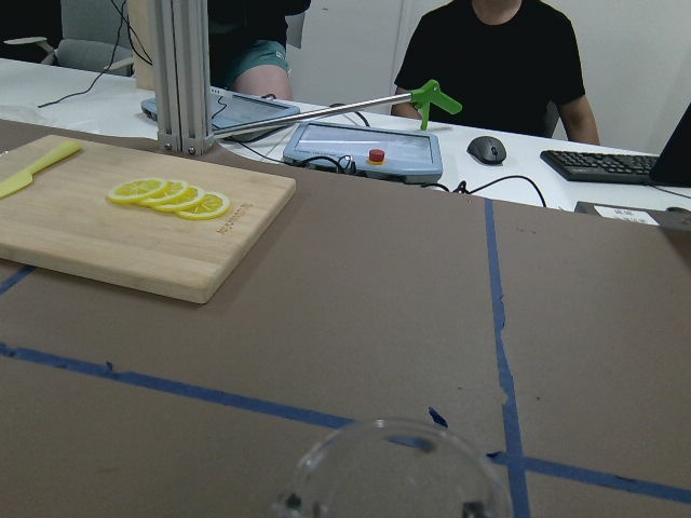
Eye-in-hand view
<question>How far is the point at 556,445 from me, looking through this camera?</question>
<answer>It's 32cm away.</answer>
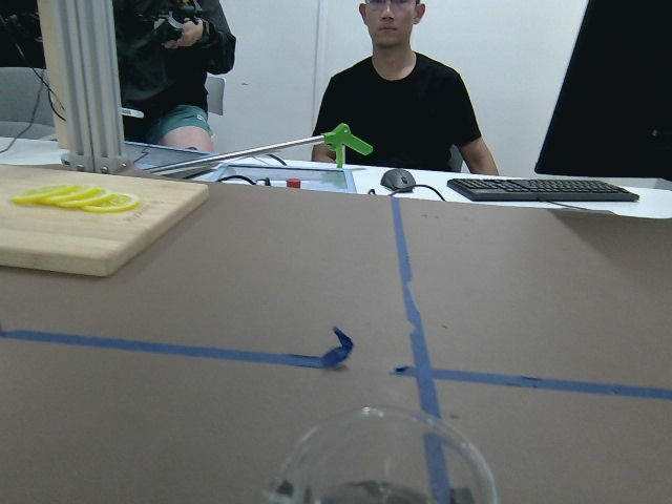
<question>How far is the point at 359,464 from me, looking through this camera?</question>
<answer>It's 21cm away.</answer>
